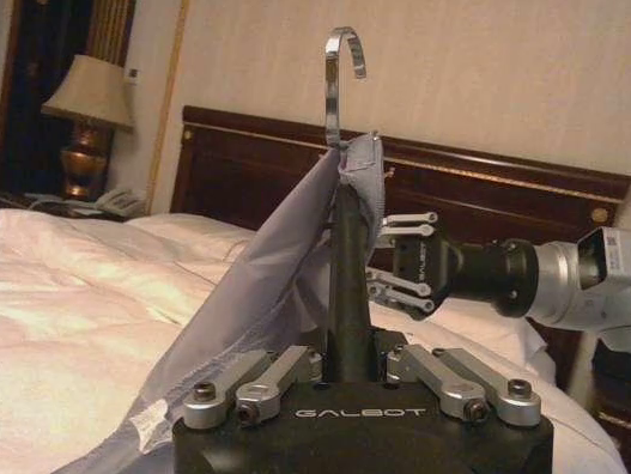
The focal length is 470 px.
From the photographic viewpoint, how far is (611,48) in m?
1.600

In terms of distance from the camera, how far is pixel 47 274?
1160mm

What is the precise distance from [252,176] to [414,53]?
35.45 inches

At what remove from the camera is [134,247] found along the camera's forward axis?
1.454 m

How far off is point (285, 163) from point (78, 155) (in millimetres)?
1128

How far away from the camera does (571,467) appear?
0.685 m

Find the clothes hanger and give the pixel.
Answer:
(333, 103)

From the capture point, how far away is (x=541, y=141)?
170.4 cm

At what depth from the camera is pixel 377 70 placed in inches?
78.25

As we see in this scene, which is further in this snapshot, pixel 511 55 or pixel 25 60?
pixel 25 60

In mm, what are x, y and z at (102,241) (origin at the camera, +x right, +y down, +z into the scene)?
(-631, 12, 1401)

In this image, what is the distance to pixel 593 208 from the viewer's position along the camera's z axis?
157.2 centimetres

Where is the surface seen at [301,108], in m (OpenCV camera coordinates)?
(-0.066, -0.591, 2.159)

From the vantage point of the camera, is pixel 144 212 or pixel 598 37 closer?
pixel 598 37

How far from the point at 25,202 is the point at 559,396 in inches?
89.68

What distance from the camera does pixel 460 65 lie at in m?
1.836

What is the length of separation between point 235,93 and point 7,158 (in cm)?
199.5

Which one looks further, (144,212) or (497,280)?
(144,212)
